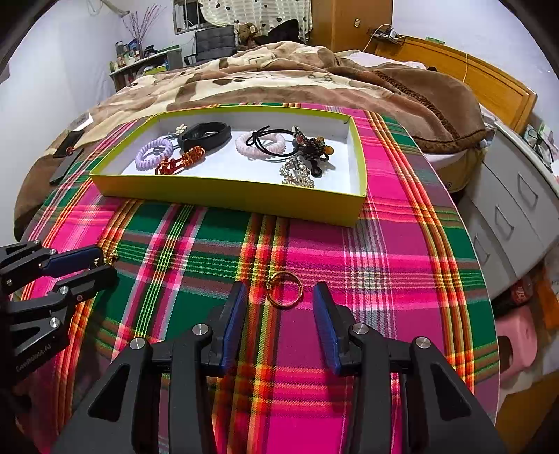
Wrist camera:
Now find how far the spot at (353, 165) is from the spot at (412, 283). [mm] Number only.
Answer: 118
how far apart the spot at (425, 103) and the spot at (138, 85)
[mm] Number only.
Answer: 1455
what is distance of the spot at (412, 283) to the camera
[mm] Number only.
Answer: 127
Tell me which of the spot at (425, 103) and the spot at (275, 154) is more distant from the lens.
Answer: spot at (425, 103)
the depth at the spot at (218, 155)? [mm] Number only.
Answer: 218
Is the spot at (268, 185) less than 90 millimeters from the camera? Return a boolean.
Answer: False
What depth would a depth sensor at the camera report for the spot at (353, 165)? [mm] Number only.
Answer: 186
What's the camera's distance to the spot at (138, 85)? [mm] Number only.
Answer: 852
